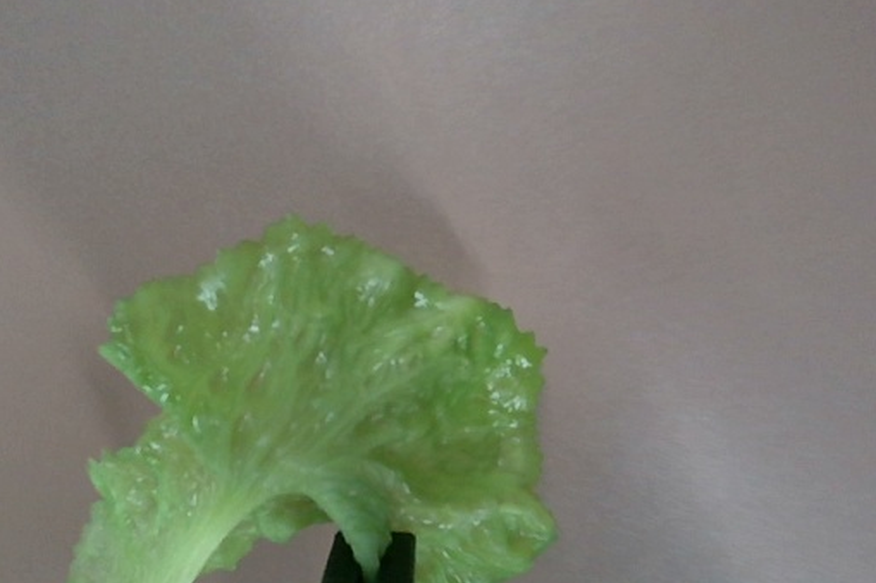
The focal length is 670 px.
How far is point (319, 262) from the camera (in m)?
0.15
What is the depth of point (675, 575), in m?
0.24
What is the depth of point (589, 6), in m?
0.20
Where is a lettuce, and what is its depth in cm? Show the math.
Position in the image: (322, 423)
Edges: (138, 440), (538, 407)
Size in the image = √((538 − 138)² + (440 − 407)²) = 401 px
True size ≈ 9.4 cm
Distance = focal length × true size / size in the image = 670 × 9.4 / 401 = 15.7 cm
